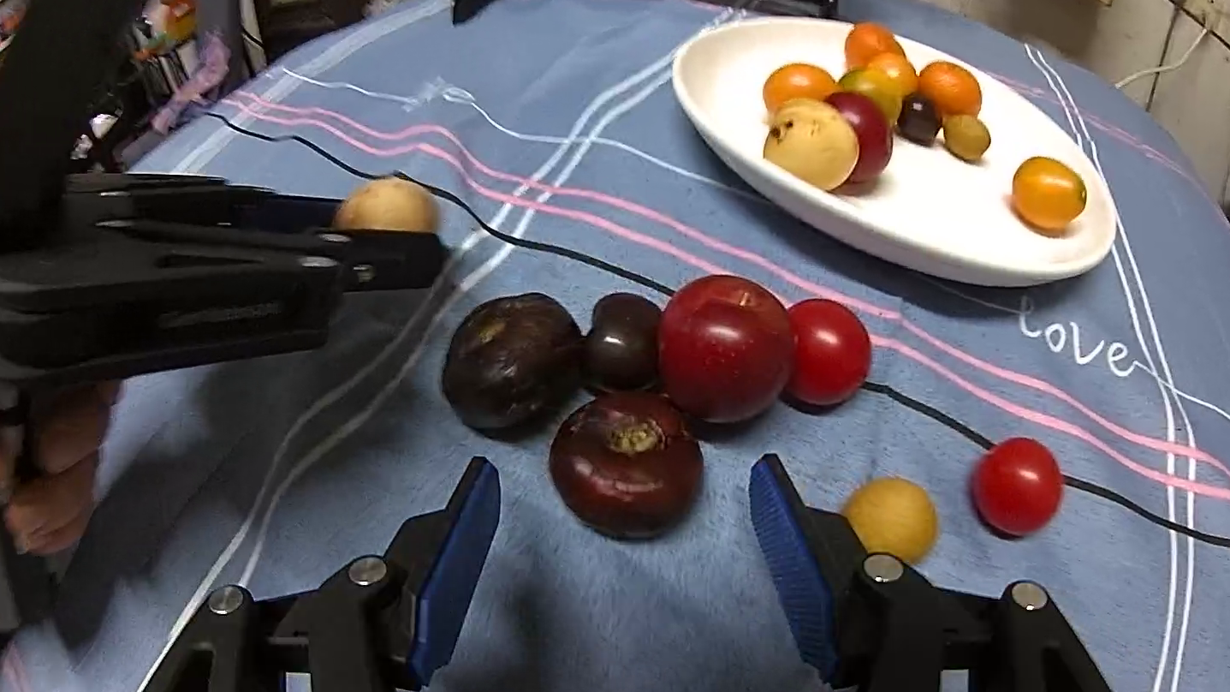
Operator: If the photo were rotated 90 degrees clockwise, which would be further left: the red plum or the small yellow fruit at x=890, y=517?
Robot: the small yellow fruit
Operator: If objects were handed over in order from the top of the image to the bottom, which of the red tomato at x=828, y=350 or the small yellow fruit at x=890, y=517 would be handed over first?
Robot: the red tomato
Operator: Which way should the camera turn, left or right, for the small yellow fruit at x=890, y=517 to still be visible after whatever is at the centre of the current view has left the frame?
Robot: right
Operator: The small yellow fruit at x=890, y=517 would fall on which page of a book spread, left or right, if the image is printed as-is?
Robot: right
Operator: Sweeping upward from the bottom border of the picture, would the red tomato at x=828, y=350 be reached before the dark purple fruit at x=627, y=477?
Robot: no
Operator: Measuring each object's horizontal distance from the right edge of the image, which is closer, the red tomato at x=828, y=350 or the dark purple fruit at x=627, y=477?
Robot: the red tomato
